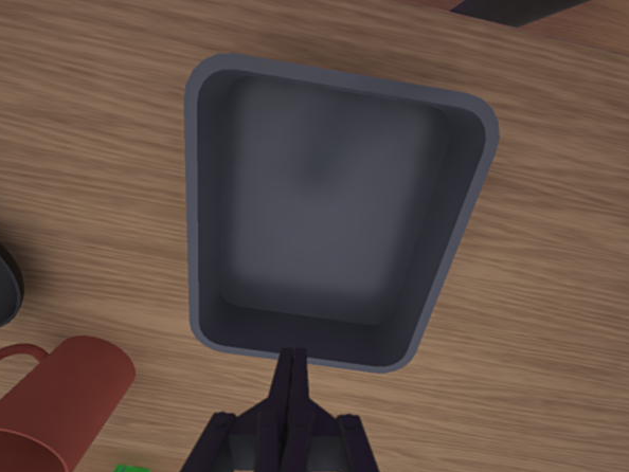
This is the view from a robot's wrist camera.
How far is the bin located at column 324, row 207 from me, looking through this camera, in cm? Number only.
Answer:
26
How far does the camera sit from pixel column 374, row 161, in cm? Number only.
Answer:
24
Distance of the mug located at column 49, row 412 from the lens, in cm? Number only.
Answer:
26
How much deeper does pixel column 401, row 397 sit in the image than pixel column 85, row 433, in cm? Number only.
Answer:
8
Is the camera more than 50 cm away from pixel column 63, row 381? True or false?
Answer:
False.
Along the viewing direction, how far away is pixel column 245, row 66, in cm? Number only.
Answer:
17
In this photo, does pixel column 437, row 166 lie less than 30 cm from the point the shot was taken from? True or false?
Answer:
True.
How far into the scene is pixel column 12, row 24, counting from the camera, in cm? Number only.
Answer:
21
